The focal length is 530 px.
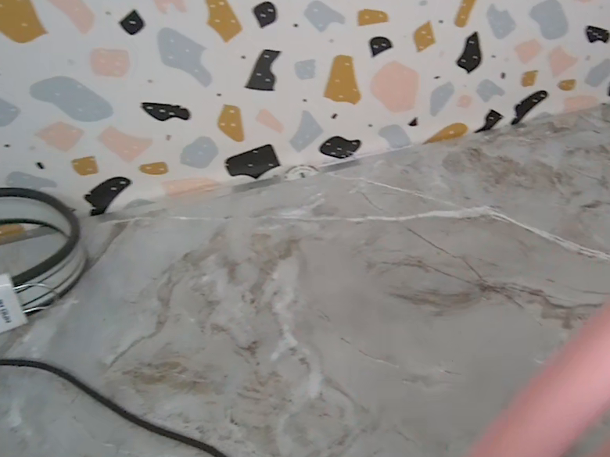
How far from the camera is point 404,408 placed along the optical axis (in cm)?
38.0

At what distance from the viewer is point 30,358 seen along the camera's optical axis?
0.454 meters

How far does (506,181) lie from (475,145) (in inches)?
2.67

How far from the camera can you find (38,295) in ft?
1.505

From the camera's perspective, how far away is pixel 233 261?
0.507m

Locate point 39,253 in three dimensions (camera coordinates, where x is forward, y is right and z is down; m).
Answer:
(0.538, -0.240, 0.025)

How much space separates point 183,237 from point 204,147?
101 mm

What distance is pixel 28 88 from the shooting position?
512mm

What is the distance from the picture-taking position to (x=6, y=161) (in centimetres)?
54.6

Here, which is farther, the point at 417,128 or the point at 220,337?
the point at 417,128

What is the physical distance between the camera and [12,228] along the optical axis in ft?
1.869

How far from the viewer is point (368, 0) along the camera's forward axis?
0.528 meters

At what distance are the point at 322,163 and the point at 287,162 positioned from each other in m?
0.042

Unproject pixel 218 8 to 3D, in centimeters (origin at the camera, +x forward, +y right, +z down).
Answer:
(50.6, -7.2, -18.1)

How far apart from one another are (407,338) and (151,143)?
0.320m

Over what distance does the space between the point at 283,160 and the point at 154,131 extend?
0.136 metres

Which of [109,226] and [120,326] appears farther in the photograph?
[109,226]

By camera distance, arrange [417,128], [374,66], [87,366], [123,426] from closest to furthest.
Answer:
[123,426] → [87,366] → [374,66] → [417,128]

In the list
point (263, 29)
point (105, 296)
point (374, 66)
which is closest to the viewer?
point (105, 296)

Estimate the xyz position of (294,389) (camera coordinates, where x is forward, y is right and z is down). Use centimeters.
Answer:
(40.4, -0.6, 11.7)

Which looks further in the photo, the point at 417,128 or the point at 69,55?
the point at 417,128

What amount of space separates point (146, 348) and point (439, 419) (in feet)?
0.789

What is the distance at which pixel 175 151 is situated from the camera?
580mm
